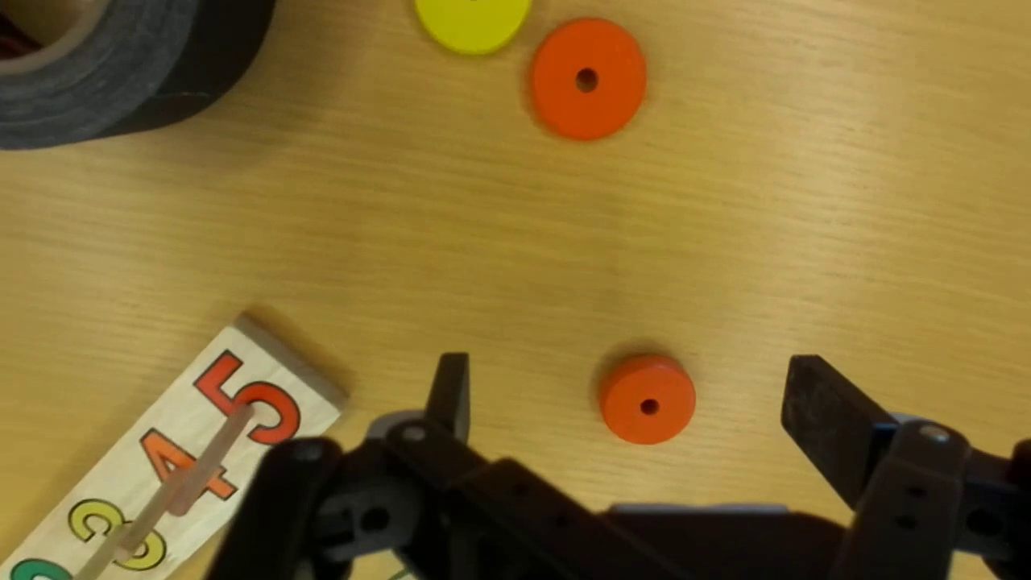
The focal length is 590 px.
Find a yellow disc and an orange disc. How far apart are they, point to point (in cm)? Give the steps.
Yellow disc: pixel (474, 25), depth ~ 18.0 cm
Orange disc: pixel (589, 75), depth ~ 18.9 cm
Offset across the image ~ 3.8 cm
Depth offset = 18.9 - 18.0 = 0.9 cm
Total distance = sqrt(offset across the image**2 + depth offset**2) = sqrt(3.8**2 + 0.9**2) = 3.9 cm
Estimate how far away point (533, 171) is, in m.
0.207
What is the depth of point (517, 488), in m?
0.091
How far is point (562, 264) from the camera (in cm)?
22.0
